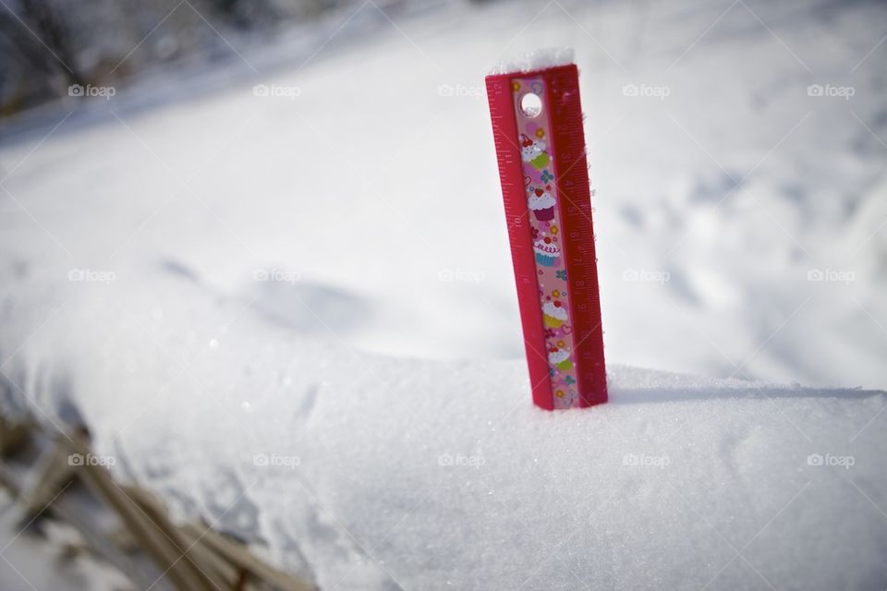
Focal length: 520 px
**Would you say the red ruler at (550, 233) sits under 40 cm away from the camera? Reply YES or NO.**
YES

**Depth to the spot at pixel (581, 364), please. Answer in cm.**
Around 22.6 cm

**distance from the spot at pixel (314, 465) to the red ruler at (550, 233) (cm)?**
Around 15.7 cm

